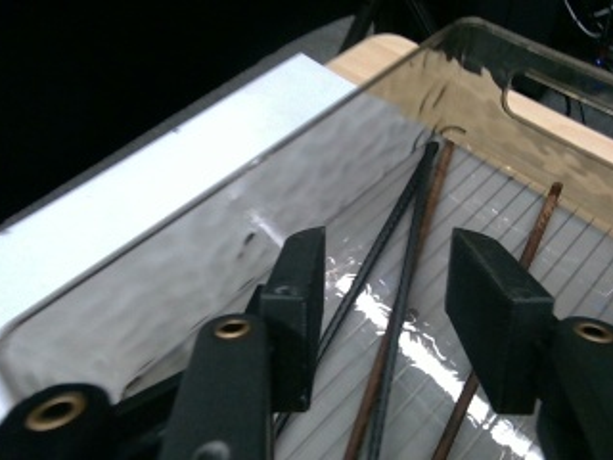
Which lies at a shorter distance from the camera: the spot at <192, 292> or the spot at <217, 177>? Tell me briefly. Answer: The spot at <192, 292>.
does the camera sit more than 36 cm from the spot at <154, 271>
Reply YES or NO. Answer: NO
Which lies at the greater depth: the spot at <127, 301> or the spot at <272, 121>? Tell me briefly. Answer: The farther one is the spot at <272, 121>.
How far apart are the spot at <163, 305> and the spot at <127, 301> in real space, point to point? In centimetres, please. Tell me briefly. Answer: Close to 1.9 cm.
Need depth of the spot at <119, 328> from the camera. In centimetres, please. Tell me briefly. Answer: The depth is 18.4 cm.
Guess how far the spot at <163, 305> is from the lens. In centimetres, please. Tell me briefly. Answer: Depth: 19.4 cm.
